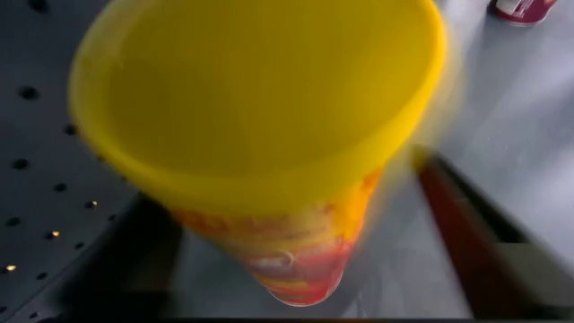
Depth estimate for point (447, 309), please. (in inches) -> 8.2 in
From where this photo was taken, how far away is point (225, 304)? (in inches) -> 8.9 in
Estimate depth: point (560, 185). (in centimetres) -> 25.3 cm
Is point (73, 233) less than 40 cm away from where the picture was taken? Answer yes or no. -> Yes
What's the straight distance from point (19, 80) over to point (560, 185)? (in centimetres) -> 38.7 cm
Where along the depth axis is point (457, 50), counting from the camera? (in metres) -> 0.350 m
